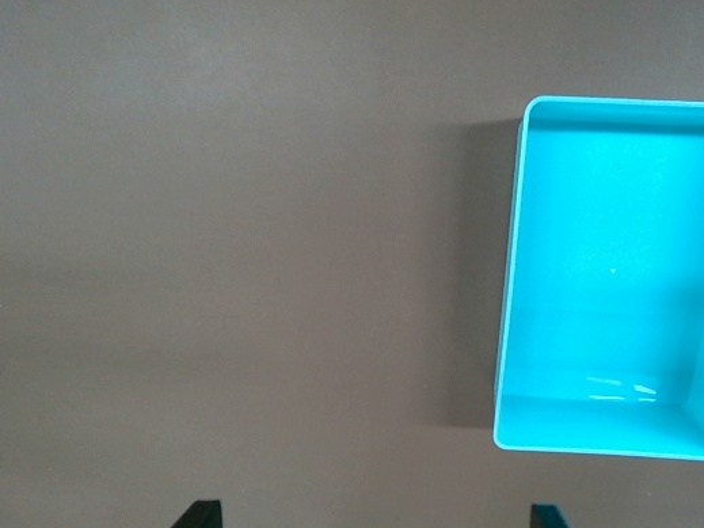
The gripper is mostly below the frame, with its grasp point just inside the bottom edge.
- remaining stroke from the jaw tips to the empty bin at <509, 283>: 31.5 cm.
- L/R of the empty bin at <509, 283> w.r.t. gripper: Right.
- Wrist image vertical direction from the gripper's centerline for the empty bin at <509, 283>: Up.
